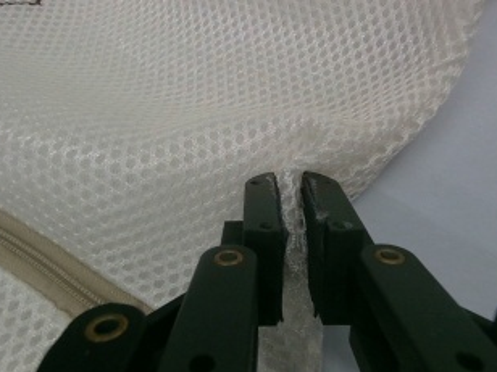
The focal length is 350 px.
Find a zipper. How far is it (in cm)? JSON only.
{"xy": [0, 234], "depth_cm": 11.1}
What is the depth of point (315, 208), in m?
0.083
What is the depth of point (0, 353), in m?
0.097
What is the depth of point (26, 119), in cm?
11.5
